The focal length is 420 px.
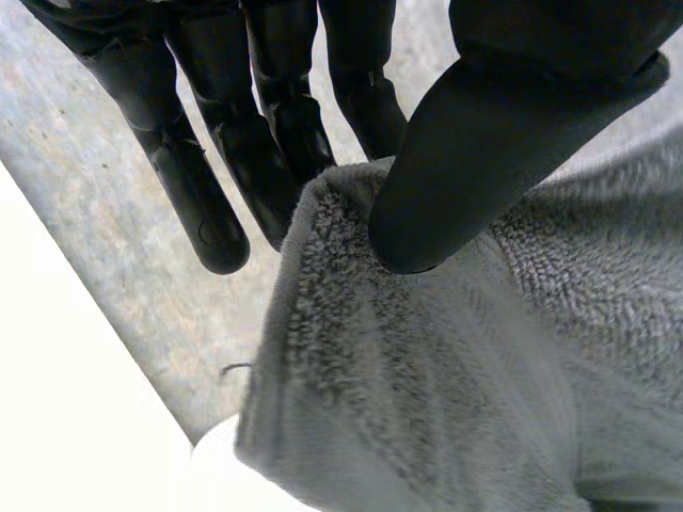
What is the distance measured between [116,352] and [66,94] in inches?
15.54

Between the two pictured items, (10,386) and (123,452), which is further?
(123,452)

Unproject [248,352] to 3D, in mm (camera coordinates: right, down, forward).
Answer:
(-165, 163, 733)

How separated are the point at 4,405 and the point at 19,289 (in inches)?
6.31

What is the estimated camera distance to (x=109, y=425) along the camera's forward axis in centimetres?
54.2

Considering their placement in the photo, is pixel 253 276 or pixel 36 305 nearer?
pixel 36 305

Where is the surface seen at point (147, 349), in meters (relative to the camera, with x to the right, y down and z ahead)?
(-0.326, 0.151, 0.699)

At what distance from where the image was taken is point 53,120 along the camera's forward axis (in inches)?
24.19

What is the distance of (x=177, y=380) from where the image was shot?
0.718 metres

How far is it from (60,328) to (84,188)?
22.3 centimetres

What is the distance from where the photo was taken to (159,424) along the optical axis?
661 mm

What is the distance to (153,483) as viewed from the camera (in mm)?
569

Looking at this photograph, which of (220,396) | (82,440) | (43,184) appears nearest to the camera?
(82,440)

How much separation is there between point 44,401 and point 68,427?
0.042 m

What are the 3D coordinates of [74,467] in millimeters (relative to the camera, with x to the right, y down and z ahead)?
(-293, 227, 453)

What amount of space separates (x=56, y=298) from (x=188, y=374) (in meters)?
0.246

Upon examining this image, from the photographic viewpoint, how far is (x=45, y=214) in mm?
632

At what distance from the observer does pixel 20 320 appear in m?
0.481

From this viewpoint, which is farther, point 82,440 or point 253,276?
point 253,276

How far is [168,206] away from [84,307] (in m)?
0.196

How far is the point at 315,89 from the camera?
0.678 metres

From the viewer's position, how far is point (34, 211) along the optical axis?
0.627 meters

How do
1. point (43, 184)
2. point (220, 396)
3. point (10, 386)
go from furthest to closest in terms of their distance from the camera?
point (220, 396), point (43, 184), point (10, 386)
